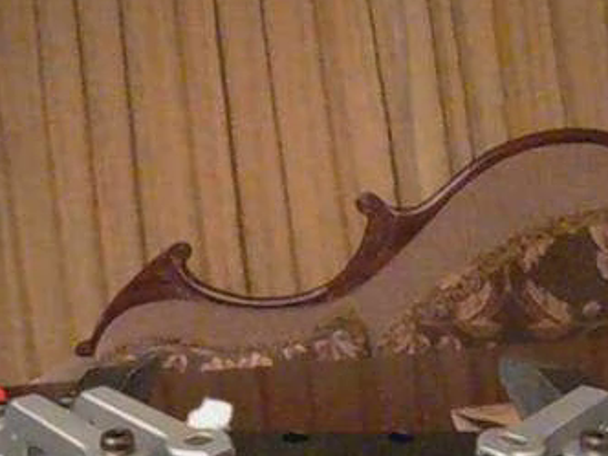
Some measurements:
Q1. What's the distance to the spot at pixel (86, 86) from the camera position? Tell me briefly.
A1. It's roughly 2.62 m from the lens.

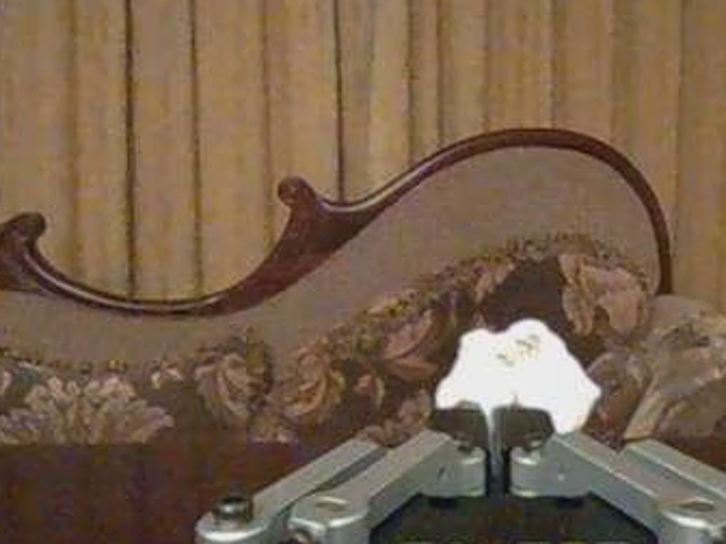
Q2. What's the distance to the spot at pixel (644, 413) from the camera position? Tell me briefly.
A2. It's roughly 1.10 m from the lens.

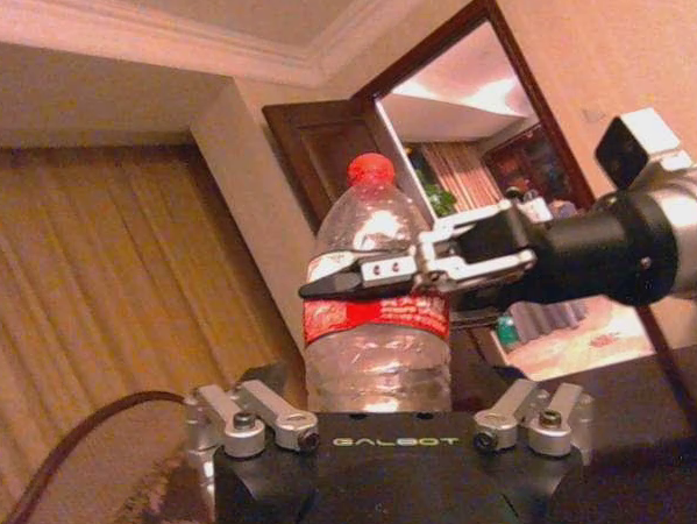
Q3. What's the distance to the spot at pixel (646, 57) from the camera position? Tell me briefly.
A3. It's roughly 1.65 m from the lens.

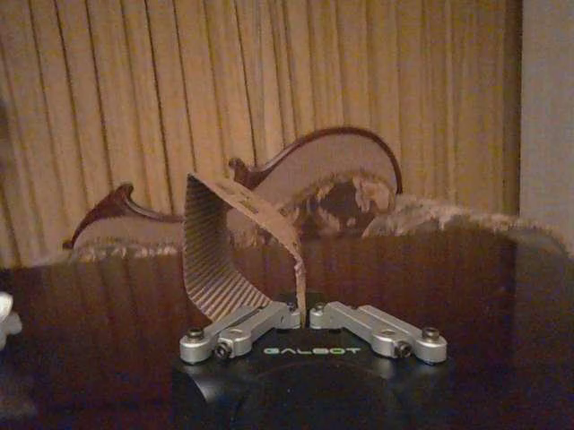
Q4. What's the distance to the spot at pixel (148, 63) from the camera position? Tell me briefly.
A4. It's roughly 2.13 m from the lens.

